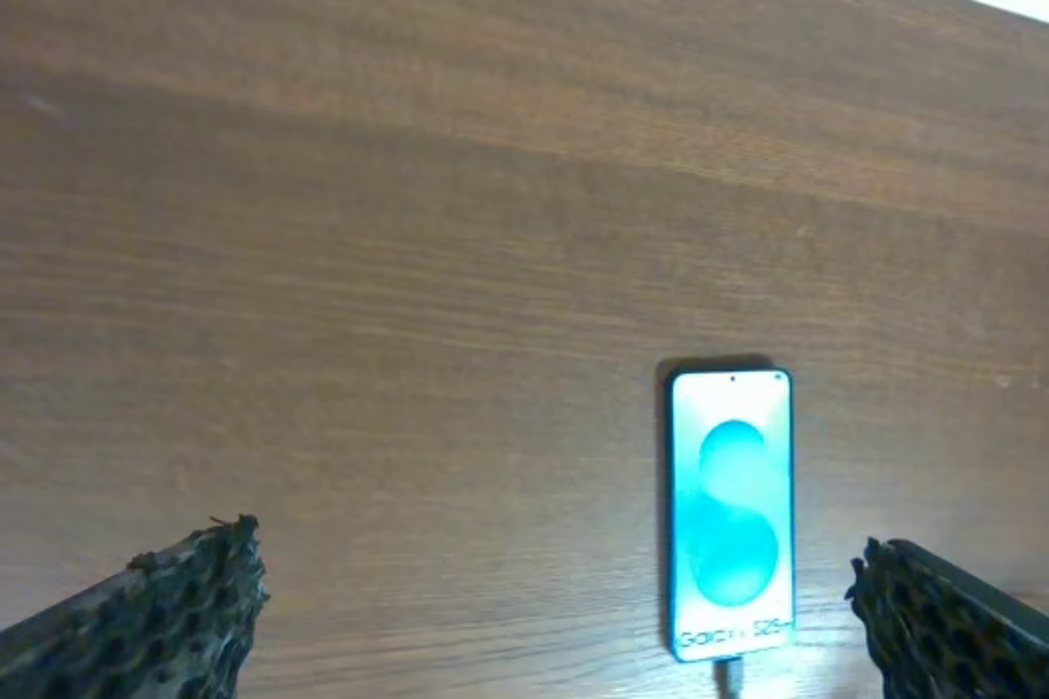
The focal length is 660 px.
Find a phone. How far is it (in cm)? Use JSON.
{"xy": [734, 404], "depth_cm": 35.8}
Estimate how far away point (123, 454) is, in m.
0.28
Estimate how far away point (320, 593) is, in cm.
30.3
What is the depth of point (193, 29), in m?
0.29
